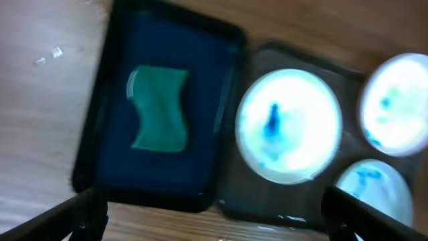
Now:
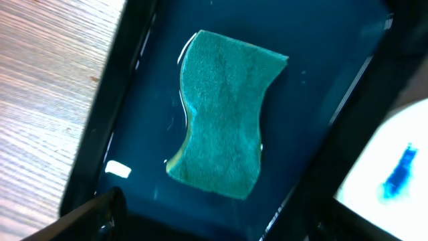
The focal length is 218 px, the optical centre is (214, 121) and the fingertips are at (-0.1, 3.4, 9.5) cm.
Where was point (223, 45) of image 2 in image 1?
[150, 71]
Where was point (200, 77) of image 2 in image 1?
[142, 89]
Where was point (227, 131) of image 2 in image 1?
[162, 115]
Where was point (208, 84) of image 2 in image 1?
[147, 92]
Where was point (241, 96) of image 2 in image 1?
[165, 95]
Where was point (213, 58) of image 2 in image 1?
[147, 79]
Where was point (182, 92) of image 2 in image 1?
[134, 98]
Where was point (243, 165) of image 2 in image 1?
[175, 132]
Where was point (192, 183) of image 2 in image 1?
[149, 149]
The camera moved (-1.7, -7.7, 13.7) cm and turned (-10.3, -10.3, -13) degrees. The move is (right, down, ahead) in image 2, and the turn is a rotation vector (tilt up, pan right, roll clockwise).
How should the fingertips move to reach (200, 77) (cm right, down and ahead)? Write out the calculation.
Match in image 1: (142, 89)
Lens distortion: small
With the camera's turn undone = (142, 89) rotated by (10.3, 10.3, 13) degrees = (194, 38)
Disparity in y = 38 − 77 = -39 px
Pixels from centre = 38 − 121 = -83 px
Depth = (focal length × move down − pixels from centre × move ahead) / disparity = (218 × (-7.7) − (-83) × 13.7) / (-39) = (-1678.6 − (-1137.1)) / (-39) = -541.5 / (-39) = 13.9 cm
Right of the camera = (x − centre x) × depth / focal length = (200 − 214) × 13.9 / 218 = -0.9 cm
Down from the camera = (y − centre y) × depth / focal length = (77 − 121) × 13.9 / 218 = -2.8 cm
From the fingertips = (right, down, depth) − fingertips = (-0.9, -2.8, 13.9) − (-0.1, 3.4, 9.5) = (-0.8, -6.2, 4.4) cm
Would closing now pinch that exact spot? no
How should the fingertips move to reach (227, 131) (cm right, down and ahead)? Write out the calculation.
Match in image 1: (162, 115)
Lens distortion: small
With the camera's turn undone = (162, 115) rotated by (10.3, 10.3, 13) degrees = (208, 69)
Disparity in y = 69 − 131 = -62 px
Pixels from centre = 69 − 121 = -52 px
Depth = (focal length × move down − pixels from centre × move ahead) / disparity = (218 × (-7.7) − (-52) × 13.7) / (-62) = (-1678.6 − (-712.4)) / (-62) = -966.2 / (-62) = 15.6 cm
Right of the camera = (x − centre x) × depth / focal length = (227 − 214) × 15.6 / 218 = 0.9 cm
Down from the camera = (y − centre y) × depth / focal length = (131 − 121) × 15.6 / 218 = 0.7 cm
From the fingertips = (right, down, depth) − fingertips = (0.9, 0.7, 15.6) − (-0.1, 3.4, 9.5) = (1.0, -2.7, 6.1) cm
Would closing now pinch that exact spot? no
